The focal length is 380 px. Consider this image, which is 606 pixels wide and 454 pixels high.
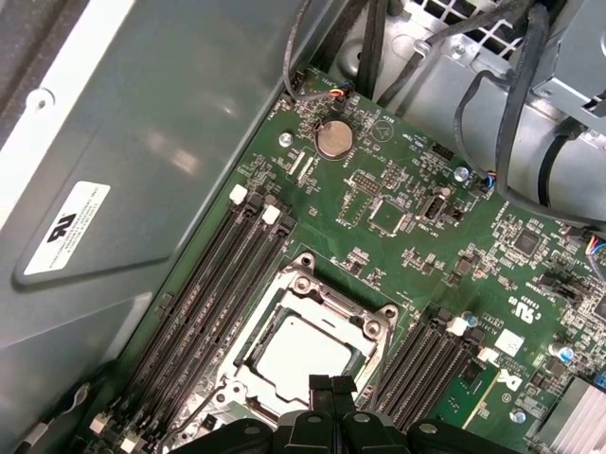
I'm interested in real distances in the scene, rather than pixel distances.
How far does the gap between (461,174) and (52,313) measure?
0.662 feet

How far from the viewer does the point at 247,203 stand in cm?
19.7

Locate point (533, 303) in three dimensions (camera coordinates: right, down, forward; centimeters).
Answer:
(13.0, 4.0, 20.9)

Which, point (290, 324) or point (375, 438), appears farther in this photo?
point (290, 324)

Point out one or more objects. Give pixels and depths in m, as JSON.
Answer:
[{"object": "thin metal cpu cover", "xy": [331, 305], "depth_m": 0.207}]

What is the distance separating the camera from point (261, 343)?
212 millimetres

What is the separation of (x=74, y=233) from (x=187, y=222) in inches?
3.63

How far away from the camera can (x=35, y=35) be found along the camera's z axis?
0.07 metres

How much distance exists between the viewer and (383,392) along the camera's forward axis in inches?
8.27

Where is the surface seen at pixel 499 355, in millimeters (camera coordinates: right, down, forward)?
(111, 70, 210)

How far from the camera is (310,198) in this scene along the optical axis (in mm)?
213

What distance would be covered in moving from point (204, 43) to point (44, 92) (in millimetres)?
62

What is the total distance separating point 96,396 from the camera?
217 millimetres

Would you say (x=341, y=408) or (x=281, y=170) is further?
(x=281, y=170)

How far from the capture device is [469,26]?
0.650 ft

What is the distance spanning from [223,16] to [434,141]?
0.449 feet

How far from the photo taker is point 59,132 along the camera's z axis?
68 mm

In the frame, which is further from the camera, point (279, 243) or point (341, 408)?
point (279, 243)
